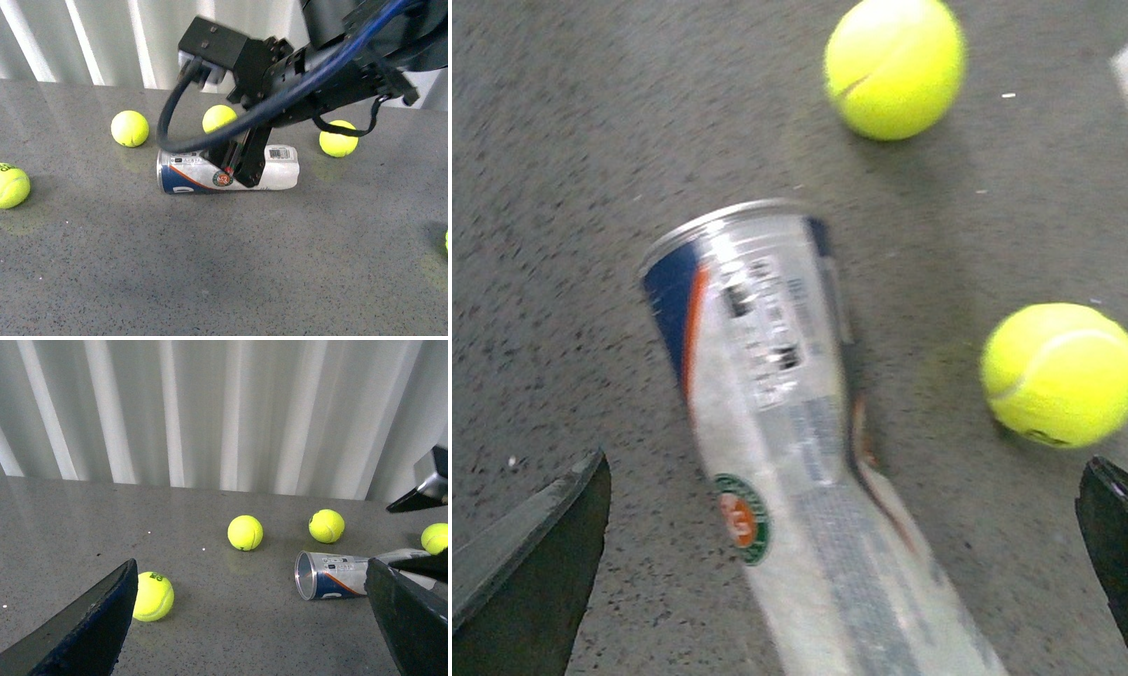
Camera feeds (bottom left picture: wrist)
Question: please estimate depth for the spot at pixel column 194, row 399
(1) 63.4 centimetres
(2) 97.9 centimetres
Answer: 1

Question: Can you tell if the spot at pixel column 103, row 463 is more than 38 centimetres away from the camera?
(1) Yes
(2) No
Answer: 1

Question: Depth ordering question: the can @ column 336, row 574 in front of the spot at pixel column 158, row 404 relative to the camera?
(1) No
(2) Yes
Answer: 2

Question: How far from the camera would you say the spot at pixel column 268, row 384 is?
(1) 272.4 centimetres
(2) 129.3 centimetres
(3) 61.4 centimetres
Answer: 3

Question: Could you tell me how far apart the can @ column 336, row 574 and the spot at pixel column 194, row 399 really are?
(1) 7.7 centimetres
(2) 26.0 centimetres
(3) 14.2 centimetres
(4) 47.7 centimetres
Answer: 4

